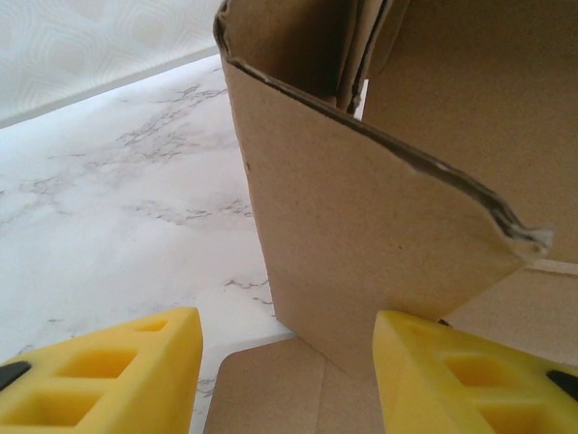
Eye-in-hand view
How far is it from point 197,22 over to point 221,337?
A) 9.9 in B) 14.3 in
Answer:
A
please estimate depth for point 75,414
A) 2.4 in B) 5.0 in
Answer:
A
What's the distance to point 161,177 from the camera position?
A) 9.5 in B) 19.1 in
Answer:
A
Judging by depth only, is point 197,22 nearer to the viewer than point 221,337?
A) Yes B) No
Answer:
B
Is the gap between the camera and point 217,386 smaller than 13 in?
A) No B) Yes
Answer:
B
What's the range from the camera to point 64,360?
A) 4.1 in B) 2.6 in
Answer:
B
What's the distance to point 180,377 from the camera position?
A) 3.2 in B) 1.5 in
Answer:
A
